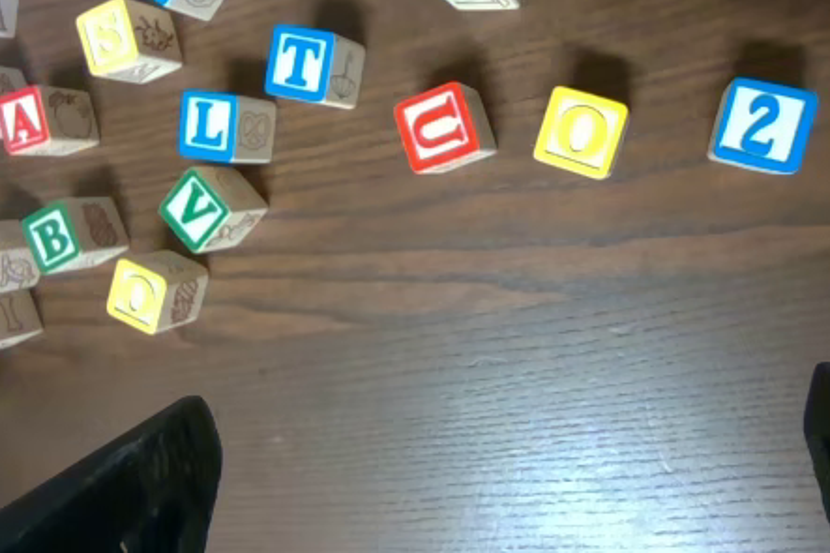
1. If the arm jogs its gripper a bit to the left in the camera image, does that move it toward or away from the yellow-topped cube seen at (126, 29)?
Toward
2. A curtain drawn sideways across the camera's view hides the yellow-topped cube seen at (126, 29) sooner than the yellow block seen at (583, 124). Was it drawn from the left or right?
Left
